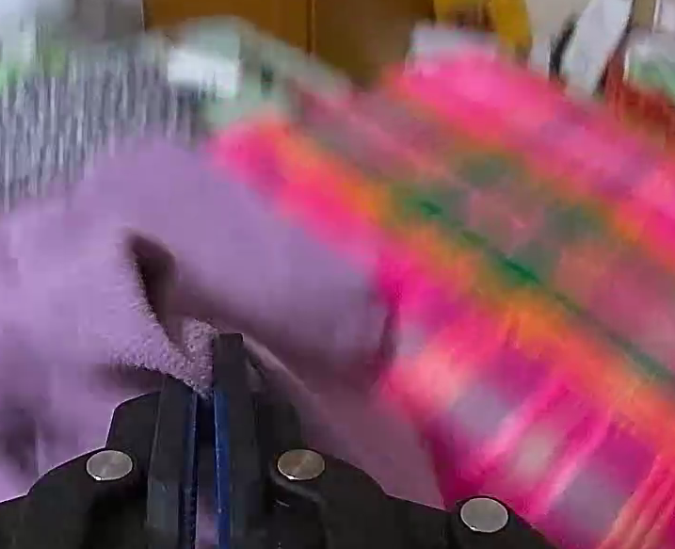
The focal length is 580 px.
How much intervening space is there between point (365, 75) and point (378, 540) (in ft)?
4.581

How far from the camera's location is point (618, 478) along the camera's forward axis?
9.71 inches

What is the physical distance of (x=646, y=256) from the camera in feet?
1.191

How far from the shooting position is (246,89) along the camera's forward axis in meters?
0.759

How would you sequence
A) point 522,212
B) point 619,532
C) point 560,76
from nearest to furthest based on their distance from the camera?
point 619,532, point 522,212, point 560,76

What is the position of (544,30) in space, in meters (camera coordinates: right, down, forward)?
(0.552, -0.585, 1.321)

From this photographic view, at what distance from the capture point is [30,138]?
53.3cm

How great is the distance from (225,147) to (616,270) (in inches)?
11.59

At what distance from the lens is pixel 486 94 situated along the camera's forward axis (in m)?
0.517

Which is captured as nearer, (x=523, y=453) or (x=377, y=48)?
(x=523, y=453)

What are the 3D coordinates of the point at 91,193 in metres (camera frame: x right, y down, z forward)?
(-0.156, -0.050, 0.346)

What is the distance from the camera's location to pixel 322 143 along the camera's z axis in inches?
17.11

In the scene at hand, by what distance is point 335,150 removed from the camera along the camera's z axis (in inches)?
16.84

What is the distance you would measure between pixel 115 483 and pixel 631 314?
0.324 meters

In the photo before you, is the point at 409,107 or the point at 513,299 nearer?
the point at 513,299

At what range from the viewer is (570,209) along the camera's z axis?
39.4cm

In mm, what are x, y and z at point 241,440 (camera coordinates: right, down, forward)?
(-15, 29, 96)

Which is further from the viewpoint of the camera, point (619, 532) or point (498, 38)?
point (498, 38)

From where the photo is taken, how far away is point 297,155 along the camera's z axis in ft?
1.381

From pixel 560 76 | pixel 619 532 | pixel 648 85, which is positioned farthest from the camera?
pixel 560 76

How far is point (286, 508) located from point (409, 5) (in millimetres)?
1448

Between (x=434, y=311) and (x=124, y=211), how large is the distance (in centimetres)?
19.0

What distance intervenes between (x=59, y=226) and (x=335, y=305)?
17.4cm
